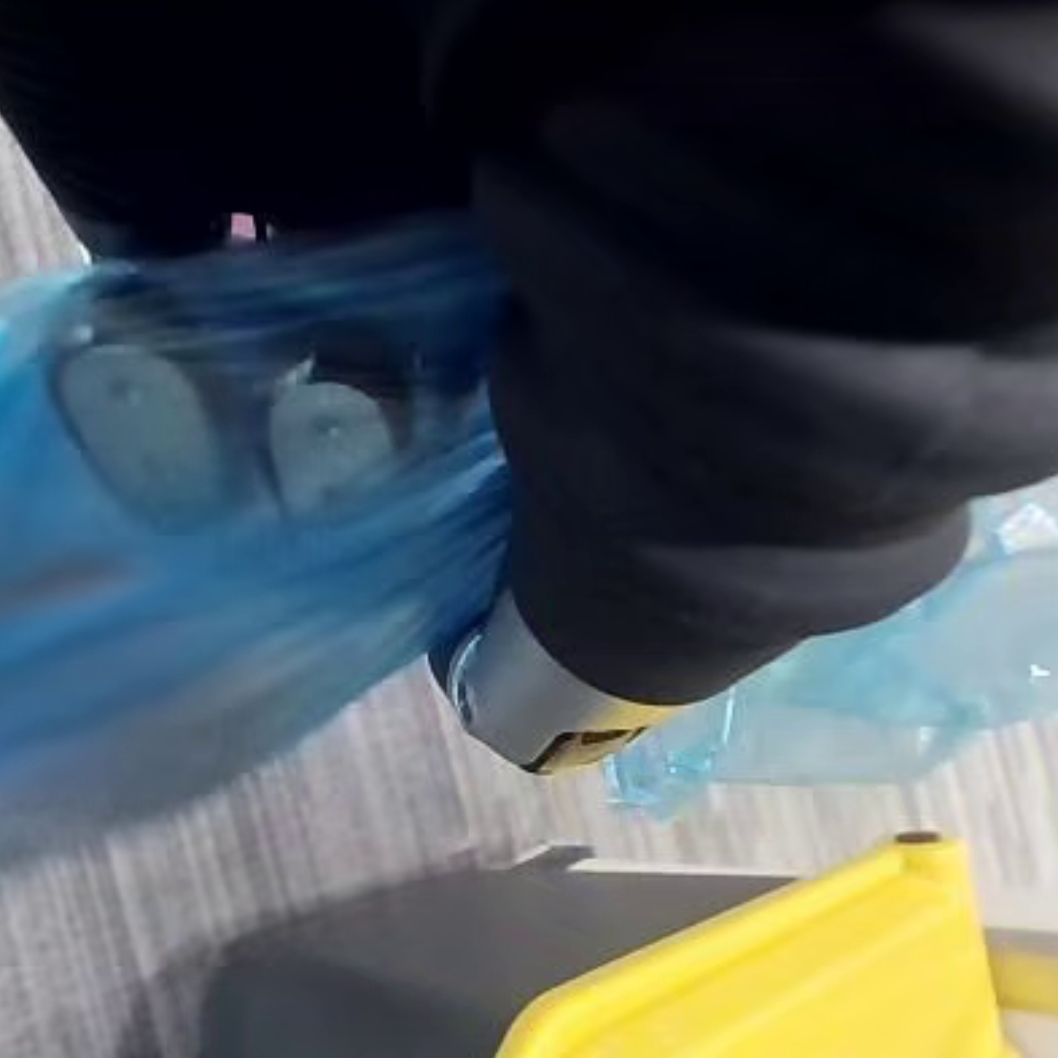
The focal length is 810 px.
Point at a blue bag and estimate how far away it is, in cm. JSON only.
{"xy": [57, 607], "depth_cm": 8.0}
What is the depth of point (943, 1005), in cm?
37.2
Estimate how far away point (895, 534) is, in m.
0.068
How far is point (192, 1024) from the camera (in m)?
0.577
